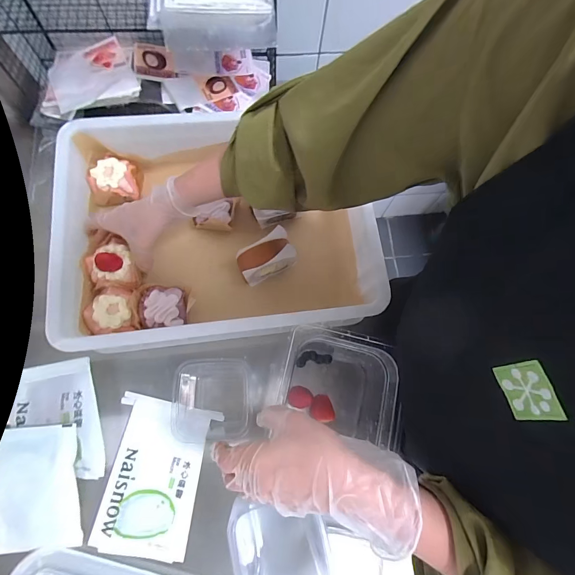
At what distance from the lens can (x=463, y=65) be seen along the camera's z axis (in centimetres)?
19.5

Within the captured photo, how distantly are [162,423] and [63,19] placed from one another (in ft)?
2.30

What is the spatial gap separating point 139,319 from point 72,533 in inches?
11.11

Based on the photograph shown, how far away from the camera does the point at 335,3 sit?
1.975ft

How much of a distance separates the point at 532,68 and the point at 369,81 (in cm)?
10.7

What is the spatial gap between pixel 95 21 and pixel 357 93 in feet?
1.99

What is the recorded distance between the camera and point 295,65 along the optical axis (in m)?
0.70

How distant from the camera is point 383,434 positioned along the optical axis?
15.94 inches

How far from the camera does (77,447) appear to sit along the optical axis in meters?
0.42

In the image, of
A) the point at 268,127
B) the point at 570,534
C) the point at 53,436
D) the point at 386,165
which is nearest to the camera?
the point at 570,534

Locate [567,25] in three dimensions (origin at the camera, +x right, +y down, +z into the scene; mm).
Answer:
(127, -119, 146)

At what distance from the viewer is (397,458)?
0.25m

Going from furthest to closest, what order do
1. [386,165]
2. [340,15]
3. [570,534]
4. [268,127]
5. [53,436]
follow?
[340,15] → [53,436] → [268,127] → [386,165] → [570,534]

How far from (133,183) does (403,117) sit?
0.43 m

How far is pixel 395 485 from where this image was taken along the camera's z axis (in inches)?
9.27

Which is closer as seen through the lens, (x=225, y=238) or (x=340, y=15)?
(x=225, y=238)

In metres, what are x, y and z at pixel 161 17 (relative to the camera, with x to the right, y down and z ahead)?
(-0.171, -0.367, 0.439)

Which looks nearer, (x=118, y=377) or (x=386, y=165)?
(x=386, y=165)

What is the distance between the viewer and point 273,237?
469mm

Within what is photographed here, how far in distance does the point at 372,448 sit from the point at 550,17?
279 mm

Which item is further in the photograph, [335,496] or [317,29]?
[317,29]

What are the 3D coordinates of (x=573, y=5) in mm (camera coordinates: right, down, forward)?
(126, -124, 143)

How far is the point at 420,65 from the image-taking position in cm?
21.5
